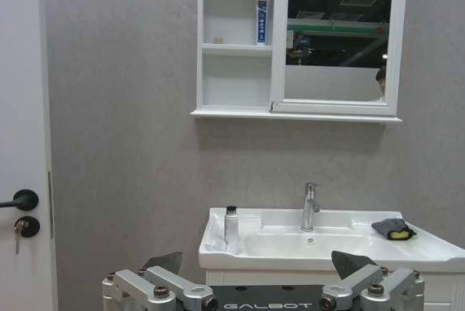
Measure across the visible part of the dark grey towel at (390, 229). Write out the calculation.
True size ≈ 13.3 cm
Edges: (374, 229), (410, 229)
Size in the image = 410 − 374 = 36 px
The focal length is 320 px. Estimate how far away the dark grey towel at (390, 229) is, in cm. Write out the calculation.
Depth = focal length × true size / size in the image = 320 × 13.3 / 36 = 118.2 cm
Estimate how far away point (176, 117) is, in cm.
128.0
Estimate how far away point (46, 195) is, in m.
0.74
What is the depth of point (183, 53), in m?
1.25
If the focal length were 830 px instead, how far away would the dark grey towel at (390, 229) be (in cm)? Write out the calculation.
Depth = focal length × true size / size in the image = 830 × 13.3 / 36 = 306.6 cm
